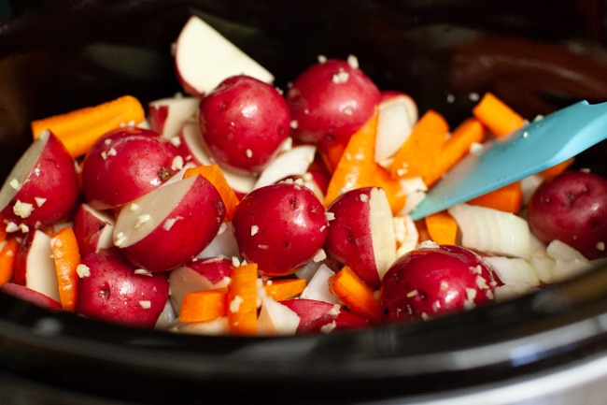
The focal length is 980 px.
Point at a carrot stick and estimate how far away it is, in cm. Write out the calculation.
Position in the image: (91, 122)
Opposite edges: (34, 137), (143, 108)
Size in the image = √((143 - 34)² + (137 - 108)²) = 113 px
True size ≈ 6.1 cm
Distance from the camera = focal length × true size / size in the image = 980 × 6.1 / 113 = 52.9 cm
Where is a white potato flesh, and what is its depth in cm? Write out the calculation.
Position in the image: (211, 58)
Opposite edges: (176, 44), (272, 81)
Size in the image = √((272 - 176)² + (81 - 44)²) = 103 px
True size ≈ 5.7 cm
Distance from the camera = focal length × true size / size in the image = 980 × 5.7 / 103 = 54.2 cm
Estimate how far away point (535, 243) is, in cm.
51.6
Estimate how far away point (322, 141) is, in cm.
53.7
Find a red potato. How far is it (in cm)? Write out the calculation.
Position in the image: (435, 283)
Opposite edges: (379, 296), (493, 271)
Size in the image = √((493 - 379)² + (296 - 271)²) = 117 px
True size ≈ 5.0 cm
Distance from the camera = focal length × true size / size in the image = 980 × 5.0 / 117 = 41.9 cm
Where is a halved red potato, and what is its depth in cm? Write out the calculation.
Position in the image: (169, 224)
Opposite edges: (122, 250), (220, 196)
Size in the image = √((220 - 122)² + (250 - 196)²) = 112 px
True size ≈ 5.2 cm
Distance from the camera = focal length × true size / size in the image = 980 × 5.2 / 112 = 45.5 cm
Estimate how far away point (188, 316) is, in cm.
43.9
